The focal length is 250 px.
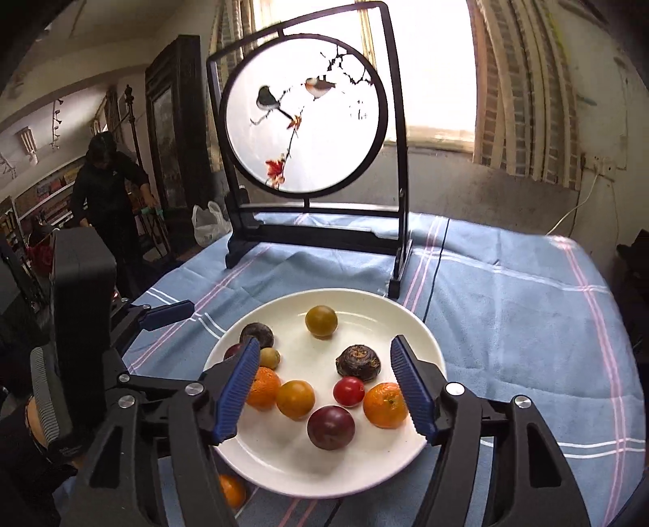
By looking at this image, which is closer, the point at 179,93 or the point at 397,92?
the point at 397,92

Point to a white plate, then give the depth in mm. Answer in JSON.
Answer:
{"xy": [284, 466], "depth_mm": 172}

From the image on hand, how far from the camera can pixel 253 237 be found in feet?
1.71

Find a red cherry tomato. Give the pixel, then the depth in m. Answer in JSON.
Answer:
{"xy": [348, 391], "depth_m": 0.212}

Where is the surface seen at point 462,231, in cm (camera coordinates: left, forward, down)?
(-30.3, 49.2, -9.9)

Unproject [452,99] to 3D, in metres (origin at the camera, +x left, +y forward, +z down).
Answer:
(-0.500, 0.710, -0.697)

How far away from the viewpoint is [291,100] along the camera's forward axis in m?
0.32

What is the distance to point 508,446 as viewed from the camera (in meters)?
0.05

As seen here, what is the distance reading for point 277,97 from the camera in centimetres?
32.5

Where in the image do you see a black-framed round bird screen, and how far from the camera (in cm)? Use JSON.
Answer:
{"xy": [304, 117], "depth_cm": 33.7}

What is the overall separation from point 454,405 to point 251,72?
485 millimetres

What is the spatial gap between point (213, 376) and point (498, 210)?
1097 millimetres

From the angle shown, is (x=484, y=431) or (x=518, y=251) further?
(x=518, y=251)

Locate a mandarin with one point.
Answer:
(232, 491)

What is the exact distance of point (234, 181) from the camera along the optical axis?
1.521ft

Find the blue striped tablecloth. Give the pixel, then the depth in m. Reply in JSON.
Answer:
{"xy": [507, 304], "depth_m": 0.305}

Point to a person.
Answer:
(107,186)

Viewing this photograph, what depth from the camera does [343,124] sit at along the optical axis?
32.7cm

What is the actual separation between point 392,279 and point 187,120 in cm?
153.8

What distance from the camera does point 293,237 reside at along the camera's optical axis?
475mm

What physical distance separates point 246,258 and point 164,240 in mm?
1948

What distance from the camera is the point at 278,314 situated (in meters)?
0.32

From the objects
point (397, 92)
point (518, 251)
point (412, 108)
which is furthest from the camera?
point (412, 108)
